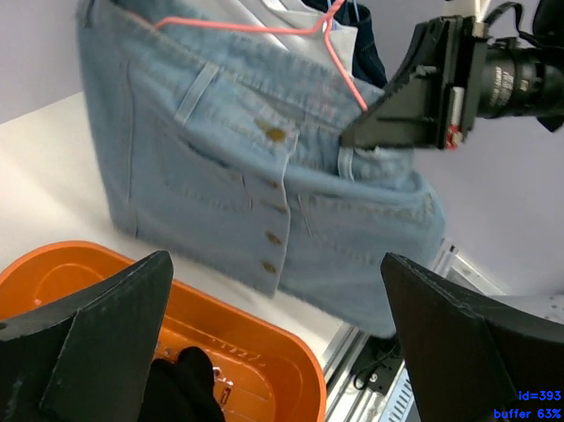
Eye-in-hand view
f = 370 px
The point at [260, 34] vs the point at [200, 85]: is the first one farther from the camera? yes
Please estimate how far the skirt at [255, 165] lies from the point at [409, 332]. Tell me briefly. Just about 23.8 cm.
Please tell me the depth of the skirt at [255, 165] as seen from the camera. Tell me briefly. 33.6 cm.
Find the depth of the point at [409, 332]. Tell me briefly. The point at [409, 332] sits about 12.2 cm away.
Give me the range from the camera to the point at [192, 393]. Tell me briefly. 46.4 cm.
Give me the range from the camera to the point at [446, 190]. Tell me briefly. I'd say 77.4 cm.
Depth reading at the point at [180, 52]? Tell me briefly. Approximately 33.3 cm.
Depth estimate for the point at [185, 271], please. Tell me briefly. Looks like 62.8 cm.
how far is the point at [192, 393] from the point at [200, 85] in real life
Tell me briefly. I'd say 37.3 cm.
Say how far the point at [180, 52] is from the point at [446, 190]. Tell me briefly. Roughly 63.2 cm in a straight line.
